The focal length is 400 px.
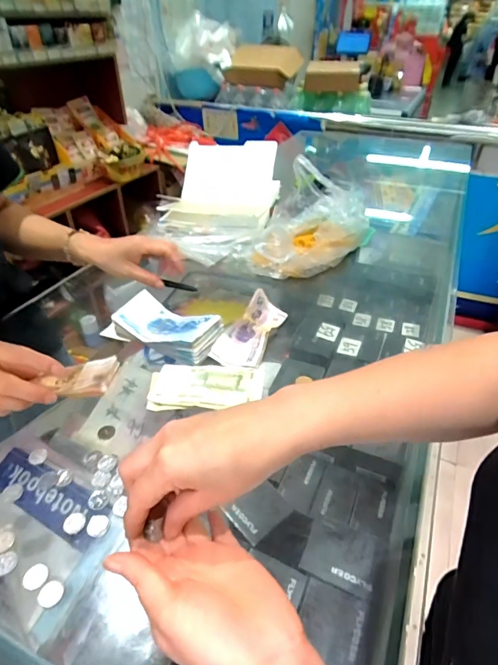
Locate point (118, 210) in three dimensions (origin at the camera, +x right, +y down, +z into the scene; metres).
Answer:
(-0.604, -0.566, 1.872)

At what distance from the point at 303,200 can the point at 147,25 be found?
89.96 inches

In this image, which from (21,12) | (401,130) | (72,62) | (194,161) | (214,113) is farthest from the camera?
(214,113)

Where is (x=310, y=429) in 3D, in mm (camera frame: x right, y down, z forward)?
(42, 66, 275)

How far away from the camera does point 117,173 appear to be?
5.741 feet

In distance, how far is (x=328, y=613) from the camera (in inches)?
14.18

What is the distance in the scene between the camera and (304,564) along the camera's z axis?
39.0 centimetres

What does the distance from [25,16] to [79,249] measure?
4.316ft

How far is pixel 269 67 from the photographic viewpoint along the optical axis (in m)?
2.372

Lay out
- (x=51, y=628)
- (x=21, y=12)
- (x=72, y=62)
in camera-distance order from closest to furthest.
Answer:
(x=51, y=628) → (x=21, y=12) → (x=72, y=62)

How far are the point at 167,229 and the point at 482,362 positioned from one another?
2.166 ft

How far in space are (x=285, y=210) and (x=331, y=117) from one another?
4.980 ft

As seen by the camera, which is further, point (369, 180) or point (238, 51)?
point (238, 51)

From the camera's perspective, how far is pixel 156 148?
6.927 feet

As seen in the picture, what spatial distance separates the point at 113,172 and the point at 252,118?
36.34 inches

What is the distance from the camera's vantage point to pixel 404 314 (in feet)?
2.603

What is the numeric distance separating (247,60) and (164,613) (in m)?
2.839

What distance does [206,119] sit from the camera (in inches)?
90.32

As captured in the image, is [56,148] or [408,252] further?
[56,148]

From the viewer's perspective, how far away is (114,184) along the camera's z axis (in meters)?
1.785

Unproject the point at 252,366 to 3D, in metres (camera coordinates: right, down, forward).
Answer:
(0.004, 0.043, 0.506)

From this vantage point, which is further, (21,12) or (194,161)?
(21,12)

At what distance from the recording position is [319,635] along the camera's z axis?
346 millimetres
